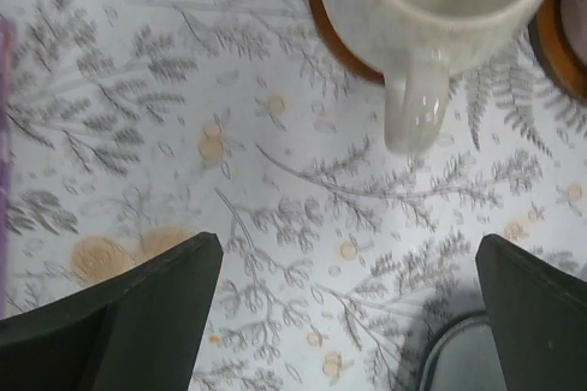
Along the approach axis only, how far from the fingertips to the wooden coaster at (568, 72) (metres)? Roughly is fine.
0.13 m.
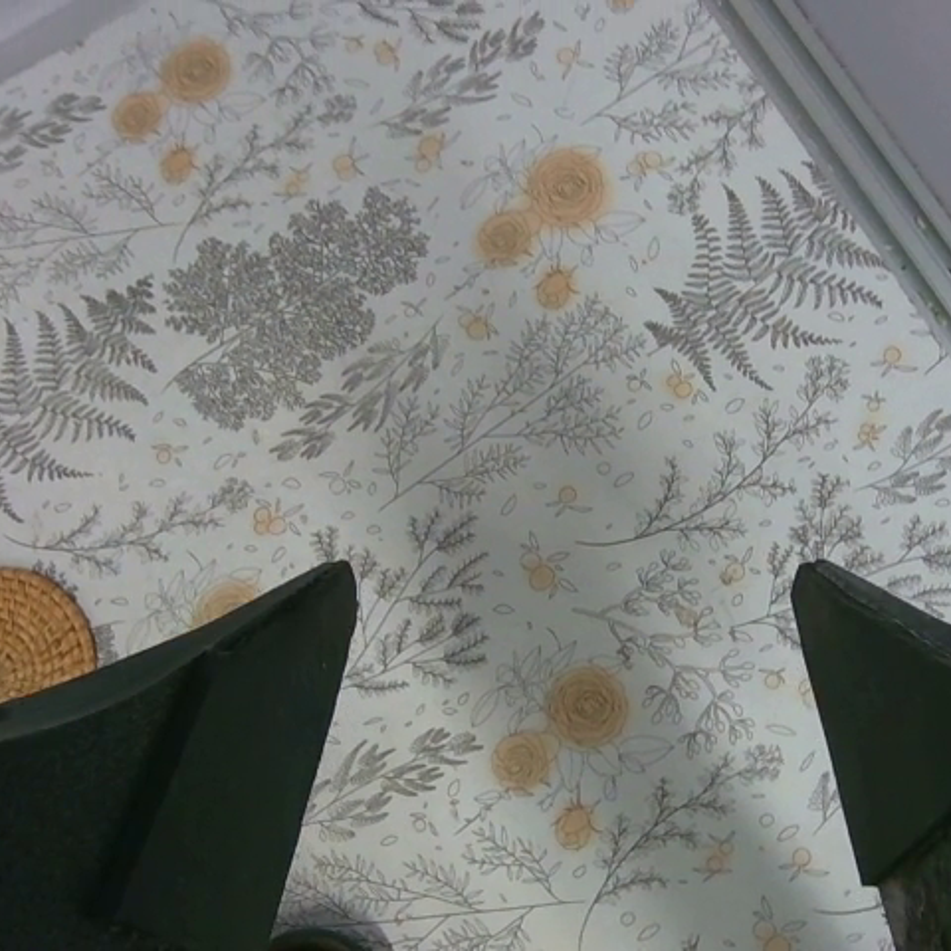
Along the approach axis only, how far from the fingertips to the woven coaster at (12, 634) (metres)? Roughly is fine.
0.11 m.
